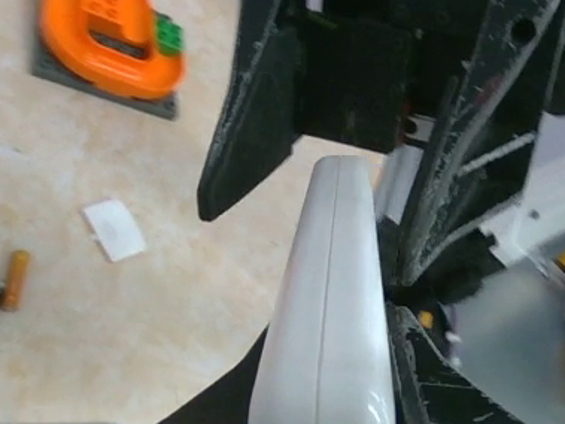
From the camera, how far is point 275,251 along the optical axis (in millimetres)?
614

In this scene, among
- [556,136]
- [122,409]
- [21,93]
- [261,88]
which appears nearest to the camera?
[261,88]

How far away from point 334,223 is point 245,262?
463mm

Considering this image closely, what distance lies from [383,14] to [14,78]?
0.389 meters

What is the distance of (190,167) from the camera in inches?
23.69

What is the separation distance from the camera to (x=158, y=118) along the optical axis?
60.8 cm

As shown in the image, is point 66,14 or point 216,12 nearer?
point 66,14

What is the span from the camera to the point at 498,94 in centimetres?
18.8

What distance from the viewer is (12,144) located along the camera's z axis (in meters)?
0.506

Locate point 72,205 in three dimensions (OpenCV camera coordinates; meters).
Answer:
(-0.159, -0.005, 0.509)

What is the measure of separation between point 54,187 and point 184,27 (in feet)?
0.878

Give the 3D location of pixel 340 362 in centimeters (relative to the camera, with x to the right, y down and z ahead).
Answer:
(0.8, 2.0, 8.7)

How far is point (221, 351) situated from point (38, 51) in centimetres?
29.0

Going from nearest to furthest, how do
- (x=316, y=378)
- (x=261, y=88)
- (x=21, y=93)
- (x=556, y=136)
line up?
(x=316, y=378)
(x=261, y=88)
(x=21, y=93)
(x=556, y=136)

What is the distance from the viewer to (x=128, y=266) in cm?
51.0

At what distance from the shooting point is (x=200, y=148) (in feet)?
2.037

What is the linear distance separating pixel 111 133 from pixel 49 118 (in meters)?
0.051

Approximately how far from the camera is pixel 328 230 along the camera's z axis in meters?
0.123

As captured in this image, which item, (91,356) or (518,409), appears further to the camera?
(518,409)

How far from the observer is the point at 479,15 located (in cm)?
21.4

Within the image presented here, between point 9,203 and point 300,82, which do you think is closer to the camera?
point 300,82

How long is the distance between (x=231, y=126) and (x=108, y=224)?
1.075 feet

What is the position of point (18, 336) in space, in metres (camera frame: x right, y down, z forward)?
(-0.171, 0.082, 0.434)
